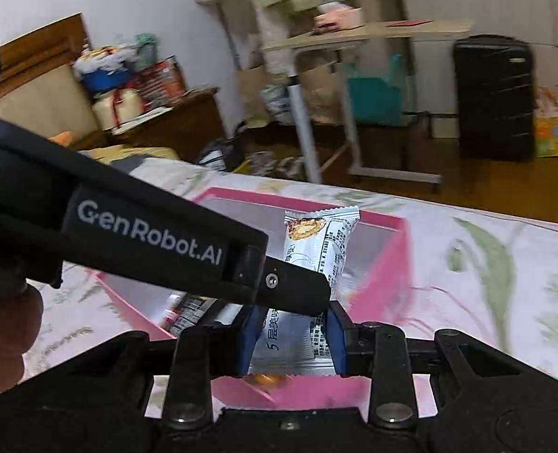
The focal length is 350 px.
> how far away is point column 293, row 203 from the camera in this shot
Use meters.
0.412 m
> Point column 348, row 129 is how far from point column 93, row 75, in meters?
1.015 m
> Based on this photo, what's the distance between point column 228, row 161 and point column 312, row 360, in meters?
1.200 m
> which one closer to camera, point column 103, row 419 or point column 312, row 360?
point column 103, row 419
